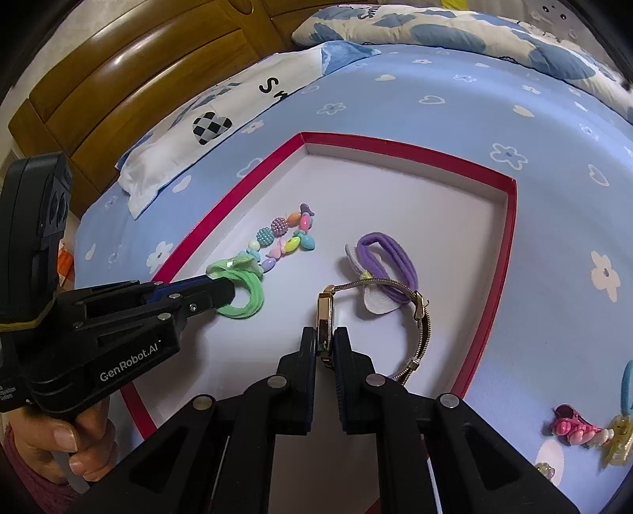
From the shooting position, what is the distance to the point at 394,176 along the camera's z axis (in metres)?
0.191

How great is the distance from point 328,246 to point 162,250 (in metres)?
0.197

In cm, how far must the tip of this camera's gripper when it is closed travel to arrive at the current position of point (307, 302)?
3.1

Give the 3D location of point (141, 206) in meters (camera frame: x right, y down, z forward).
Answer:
(-0.305, -0.109, 0.319)

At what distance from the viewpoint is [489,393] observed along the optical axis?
93 millimetres

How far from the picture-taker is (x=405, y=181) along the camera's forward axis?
185mm

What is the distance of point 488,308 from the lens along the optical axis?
0.102 metres

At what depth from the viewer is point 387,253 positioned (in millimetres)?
150

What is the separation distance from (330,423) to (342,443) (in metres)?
0.013

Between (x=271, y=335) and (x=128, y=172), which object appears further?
(x=128, y=172)

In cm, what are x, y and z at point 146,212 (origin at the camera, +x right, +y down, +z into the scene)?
(-28.4, -9.5, 31.2)

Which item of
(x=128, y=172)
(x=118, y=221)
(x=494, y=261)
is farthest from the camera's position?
(x=128, y=172)

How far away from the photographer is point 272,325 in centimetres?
15.1

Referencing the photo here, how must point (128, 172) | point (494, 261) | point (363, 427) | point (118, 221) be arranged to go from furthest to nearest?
1. point (128, 172)
2. point (118, 221)
3. point (494, 261)
4. point (363, 427)

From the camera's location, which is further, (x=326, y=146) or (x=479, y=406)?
(x=326, y=146)

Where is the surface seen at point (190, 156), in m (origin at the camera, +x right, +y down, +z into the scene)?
(-0.234, -0.204, 0.354)

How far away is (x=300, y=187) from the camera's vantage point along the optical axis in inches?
8.50

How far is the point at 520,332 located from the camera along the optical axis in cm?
10.3

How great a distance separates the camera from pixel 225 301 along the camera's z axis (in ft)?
0.506

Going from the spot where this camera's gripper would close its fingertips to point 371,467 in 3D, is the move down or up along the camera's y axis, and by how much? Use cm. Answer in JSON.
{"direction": "down", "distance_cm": 6.3}

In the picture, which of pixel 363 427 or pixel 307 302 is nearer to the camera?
pixel 363 427

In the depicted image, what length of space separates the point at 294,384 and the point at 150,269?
0.239 m

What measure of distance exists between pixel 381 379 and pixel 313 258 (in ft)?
0.361

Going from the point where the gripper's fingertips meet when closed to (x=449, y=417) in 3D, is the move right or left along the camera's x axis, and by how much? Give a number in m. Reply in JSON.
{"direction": "right", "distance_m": 0.036}

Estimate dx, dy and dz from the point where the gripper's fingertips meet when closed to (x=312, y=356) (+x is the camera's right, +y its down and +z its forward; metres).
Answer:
(-0.005, -0.003, -0.038)

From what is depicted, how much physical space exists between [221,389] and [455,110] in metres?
0.380

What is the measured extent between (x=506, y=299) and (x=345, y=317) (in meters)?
0.102
